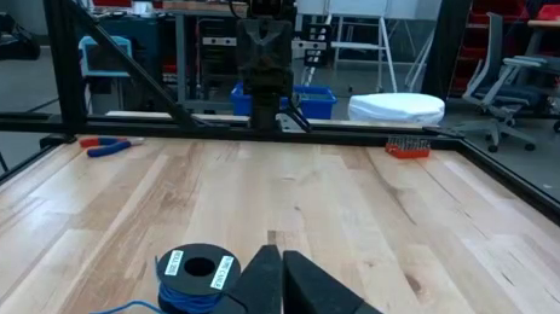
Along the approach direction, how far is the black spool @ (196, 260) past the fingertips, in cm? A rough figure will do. 19 centimeters
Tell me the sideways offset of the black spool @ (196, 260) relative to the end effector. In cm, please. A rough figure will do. left 5 centimeters
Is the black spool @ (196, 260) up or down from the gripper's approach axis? down
